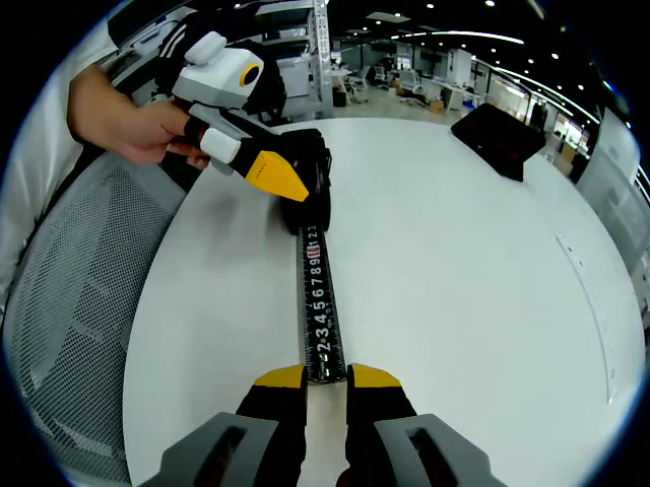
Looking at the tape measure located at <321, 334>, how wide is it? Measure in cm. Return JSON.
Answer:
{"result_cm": 2}
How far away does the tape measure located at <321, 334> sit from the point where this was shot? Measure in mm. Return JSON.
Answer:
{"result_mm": 125}
